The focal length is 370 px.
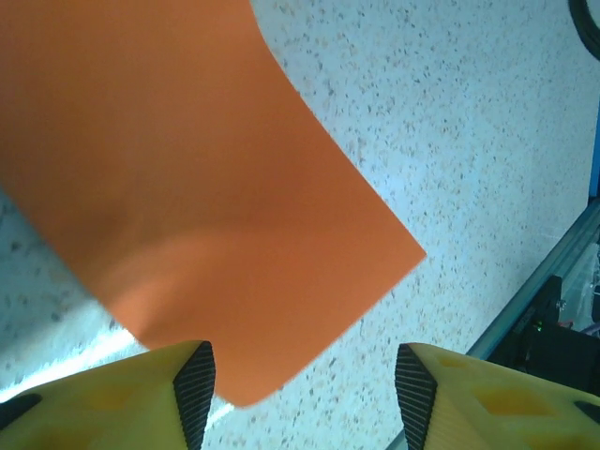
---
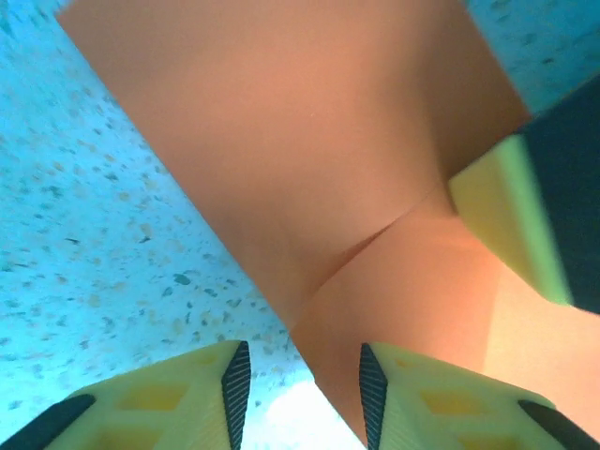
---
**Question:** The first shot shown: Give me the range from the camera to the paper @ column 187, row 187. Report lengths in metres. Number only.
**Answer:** 0.120

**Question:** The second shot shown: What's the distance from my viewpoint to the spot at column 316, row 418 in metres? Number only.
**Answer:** 0.115

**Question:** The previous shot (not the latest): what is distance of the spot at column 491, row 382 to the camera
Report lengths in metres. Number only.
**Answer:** 0.069

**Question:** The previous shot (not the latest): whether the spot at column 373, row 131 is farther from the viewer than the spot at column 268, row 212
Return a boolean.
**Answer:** True

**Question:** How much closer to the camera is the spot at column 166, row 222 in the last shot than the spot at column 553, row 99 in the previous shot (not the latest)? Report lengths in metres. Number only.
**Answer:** 0.227

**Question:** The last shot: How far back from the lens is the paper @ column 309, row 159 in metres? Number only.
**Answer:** 0.106

